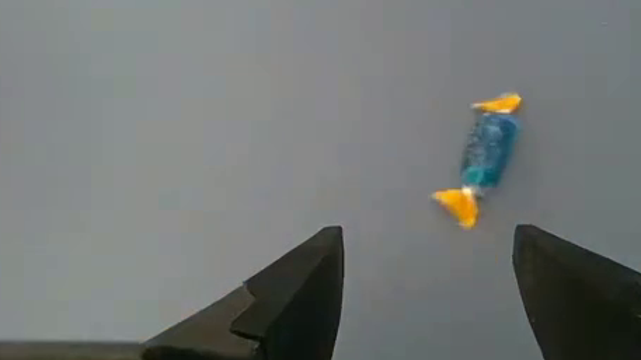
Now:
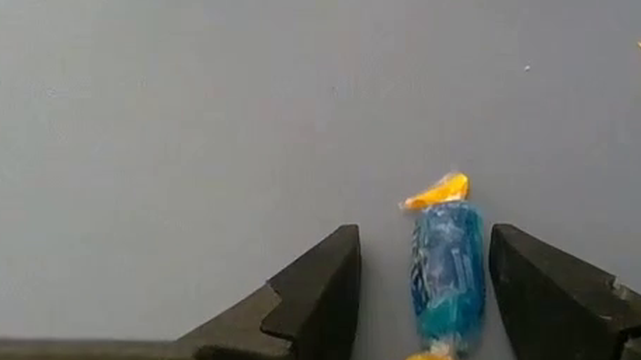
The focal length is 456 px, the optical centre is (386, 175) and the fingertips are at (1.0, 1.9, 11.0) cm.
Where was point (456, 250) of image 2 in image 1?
[494, 143]
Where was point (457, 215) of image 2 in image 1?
[503, 124]
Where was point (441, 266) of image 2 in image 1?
[482, 150]
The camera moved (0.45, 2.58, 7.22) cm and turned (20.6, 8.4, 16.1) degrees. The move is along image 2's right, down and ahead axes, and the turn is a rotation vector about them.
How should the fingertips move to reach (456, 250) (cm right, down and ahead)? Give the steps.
Same point in image 1: (494, 143)
Lens distortion: small
Corrected for the turn = (494, 143) rotated by (-20.6, -8.4, -16.1) degrees = (438, 287)
Disparity in y = 287 - 250 = 37 px
Pixels from centre = 287 - 175 = 112 px
Depth = (focal length * move down - pixels from centre * move ahead) / disparity = (456 * 2.58 - 112 * 7.22) / 37 = (1176.48 - 808.64) / 37 = 367.84 / 37 = 9.9 cm
Right of the camera = (x - centre x) * depth / focal length = (456 - 386) * 9.9 / 456 = 1.5 cm
Down from the camera = (y - centre y) * depth / focal length = (250 - 175) * 9.9 / 456 = 1.6 cm
From the fingertips = (right, down, depth) - fingertips = (1.5, 1.6, 9.9) - (1.0, 1.9, 11.0) = (0.5, -0.3, -1.1) cm
Would the fingertips close on that exact spot? yes
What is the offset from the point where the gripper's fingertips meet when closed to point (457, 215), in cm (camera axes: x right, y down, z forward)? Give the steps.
Same point in image 1: (503, 124)
Lens distortion: small
Corrected for the turn = (503, 124) rotated by (-20.6, -8.4, -16.1) degrees = (440, 267)
Disparity in y = 267 - 215 = 52 px
Pixels from centre = 267 - 175 = 92 px
Depth = (focal length * move down - pixels from centre * move ahead) / disparity = (456 * 2.58 - 92 * 7.22) / 52 = (1176.48 - 664.24) / 52 = 512.24 / 52 = 9.9 cm
Right of the camera = (x - centre x) * depth / focal length = (457 - 386) * 9.9 / 456 = 1.5 cm
Down from the camera = (y - centre y) * depth / focal length = (215 - 175) * 9.9 / 456 = 0.9 cm
From the fingertips = (right, down, depth) - fingertips = (1.5, 0.9, 9.9) - (1.0, 1.9, 11.0) = (0.5, -1.0, -1.1) cm
Would the fingertips close on that exact spot? maybe
